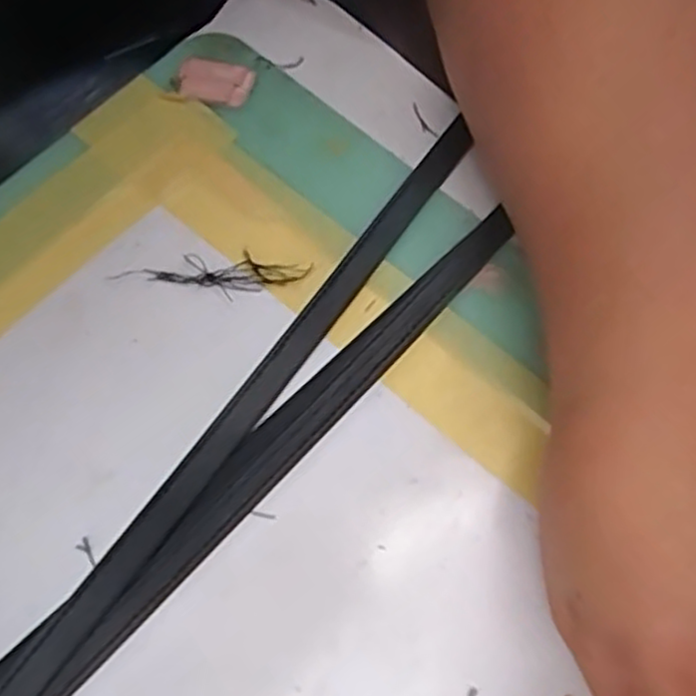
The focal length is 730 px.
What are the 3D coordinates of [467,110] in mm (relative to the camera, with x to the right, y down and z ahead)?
(48, -97, 295)

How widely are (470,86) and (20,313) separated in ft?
0.649

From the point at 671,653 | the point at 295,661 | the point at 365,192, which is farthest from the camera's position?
the point at 365,192

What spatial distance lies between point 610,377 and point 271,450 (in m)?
0.114

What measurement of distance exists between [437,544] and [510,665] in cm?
4.3

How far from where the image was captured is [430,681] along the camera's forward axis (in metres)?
0.240

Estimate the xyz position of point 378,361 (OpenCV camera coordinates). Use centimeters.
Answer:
(1.1, 0.5, 27.0)

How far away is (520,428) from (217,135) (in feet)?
0.565

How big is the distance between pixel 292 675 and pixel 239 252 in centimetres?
15.4

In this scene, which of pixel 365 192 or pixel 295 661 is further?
pixel 365 192

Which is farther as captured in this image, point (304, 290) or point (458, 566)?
point (304, 290)

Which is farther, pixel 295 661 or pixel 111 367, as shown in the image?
pixel 111 367

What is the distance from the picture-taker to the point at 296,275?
28.7cm

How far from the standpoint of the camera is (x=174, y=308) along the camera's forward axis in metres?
0.281

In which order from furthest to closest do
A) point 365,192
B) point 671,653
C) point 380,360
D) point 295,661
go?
point 365,192 > point 380,360 > point 295,661 > point 671,653

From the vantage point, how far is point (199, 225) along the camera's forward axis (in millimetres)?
295

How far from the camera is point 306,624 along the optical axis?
246 millimetres

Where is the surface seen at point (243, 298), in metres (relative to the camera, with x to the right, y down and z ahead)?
(-0.041, -0.019, 0.284)

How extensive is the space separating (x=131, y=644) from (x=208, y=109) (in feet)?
0.690

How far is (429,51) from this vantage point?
13.79 inches

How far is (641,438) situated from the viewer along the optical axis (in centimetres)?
20.5

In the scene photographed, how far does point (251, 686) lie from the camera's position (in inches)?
9.36

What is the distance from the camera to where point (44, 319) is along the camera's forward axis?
0.914ft
